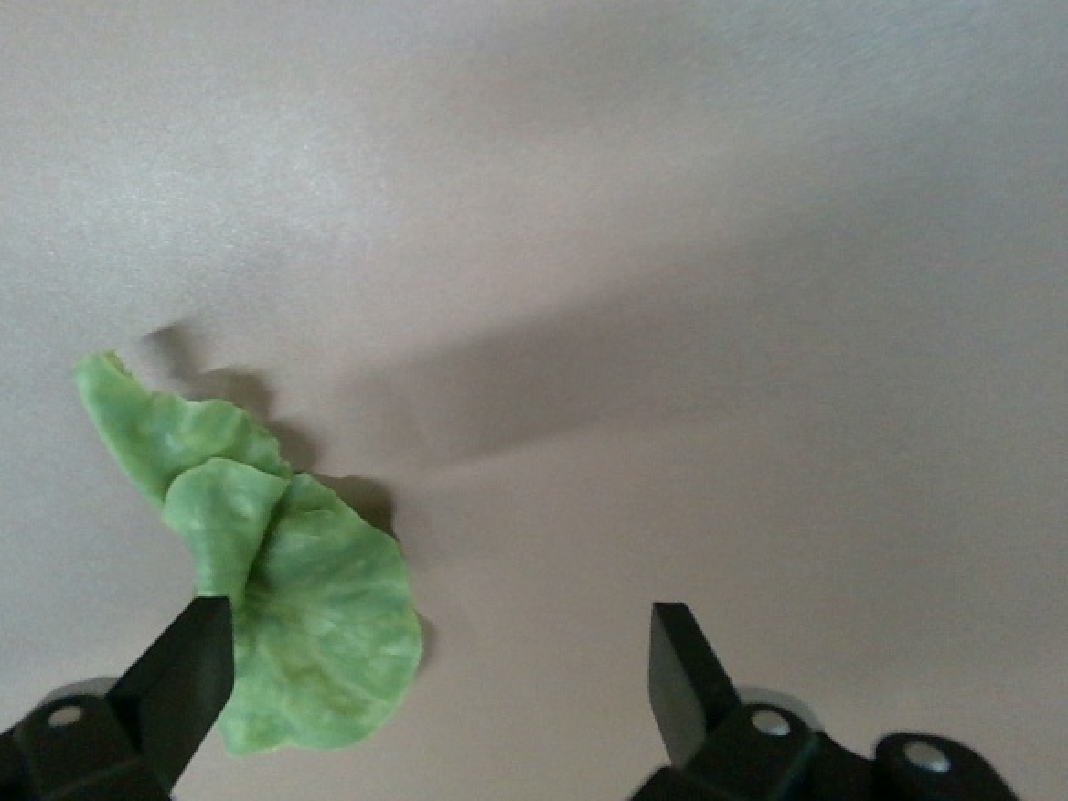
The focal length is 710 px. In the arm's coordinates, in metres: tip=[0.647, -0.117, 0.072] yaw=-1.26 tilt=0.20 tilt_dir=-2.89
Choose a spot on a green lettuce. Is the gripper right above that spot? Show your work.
Green lettuce: at (273, 562)
Going straight down, the gripper lands at: (459, 492)
Offset right in the image ≈ -0.053 m
Offset up in the image ≈ -0.006 m
Image right, in the arm's axes = (cos(yaw), sin(yaw)) = (cos(-1.26), sin(-1.26)) = (0.306, -0.952)
Image up, in the arm's axes = (-sin(yaw), cos(yaw)) = (0.952, 0.306)
Move = offset right × image right + offset up × image up = -0.053 × (0.306, -0.952) + (-0.006) × (0.952, 0.306) = (-0.022, 0.049) m
New position = tip + move = (0.647, -0.117) + (-0.022, 0.049) = (0.625, -0.068) m
Length of the move = √((-0.022)² + 0.049²) = 0.054 m
Lined up (within 0.02 m)? 0.054 ≥ 0.02, so no
